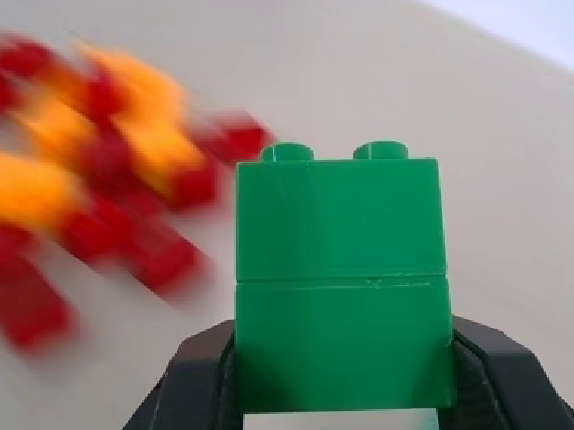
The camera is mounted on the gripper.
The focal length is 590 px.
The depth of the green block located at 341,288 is 8.8 cm.
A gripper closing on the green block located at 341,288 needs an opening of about 1.9 cm.
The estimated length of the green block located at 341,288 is 3.2 cm.
